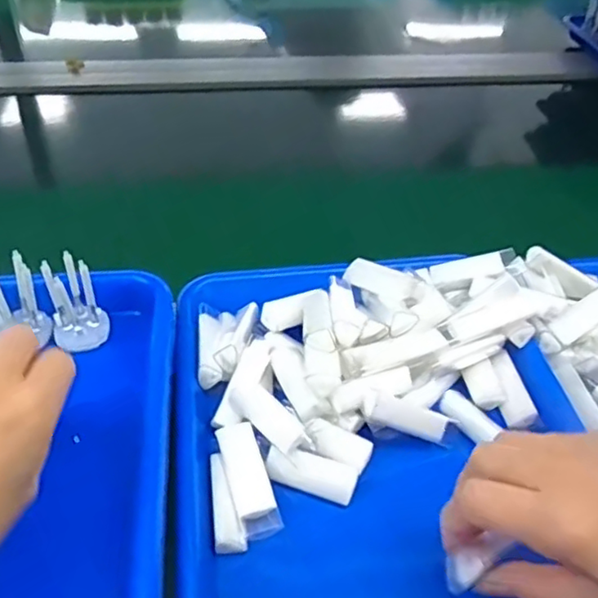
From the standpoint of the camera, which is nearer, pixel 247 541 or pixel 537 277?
pixel 247 541

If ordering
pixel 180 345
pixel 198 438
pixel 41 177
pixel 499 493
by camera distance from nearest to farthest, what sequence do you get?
pixel 499 493
pixel 198 438
pixel 180 345
pixel 41 177

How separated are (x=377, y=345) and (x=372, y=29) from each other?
38.34 inches

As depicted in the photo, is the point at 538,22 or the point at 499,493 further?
the point at 538,22

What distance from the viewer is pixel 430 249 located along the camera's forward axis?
8.632 ft

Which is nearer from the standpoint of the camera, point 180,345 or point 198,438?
point 198,438

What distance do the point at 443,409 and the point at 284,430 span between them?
0.108 meters

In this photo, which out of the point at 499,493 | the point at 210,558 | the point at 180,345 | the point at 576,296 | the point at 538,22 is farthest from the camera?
the point at 538,22

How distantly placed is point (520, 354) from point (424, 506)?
0.413ft

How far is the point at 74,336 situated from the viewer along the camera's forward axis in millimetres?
415

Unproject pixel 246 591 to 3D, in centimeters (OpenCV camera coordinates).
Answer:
(-2.9, 16.0, 34.1)

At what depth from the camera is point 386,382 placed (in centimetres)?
39.9

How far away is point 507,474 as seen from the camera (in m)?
0.281

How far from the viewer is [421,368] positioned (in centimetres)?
40.6

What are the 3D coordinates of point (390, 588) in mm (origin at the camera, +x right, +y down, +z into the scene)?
(54, 171, 368)

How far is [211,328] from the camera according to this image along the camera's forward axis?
0.444 meters

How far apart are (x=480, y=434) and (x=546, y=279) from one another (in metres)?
0.137

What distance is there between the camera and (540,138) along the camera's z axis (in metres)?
1.051

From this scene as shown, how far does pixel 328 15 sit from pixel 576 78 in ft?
1.732

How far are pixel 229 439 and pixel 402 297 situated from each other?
0.523ft

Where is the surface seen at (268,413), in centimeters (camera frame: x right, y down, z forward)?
(-1.9, 7.1, 38.4)

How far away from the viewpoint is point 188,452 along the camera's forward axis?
370 mm

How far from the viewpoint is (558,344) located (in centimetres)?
43.8
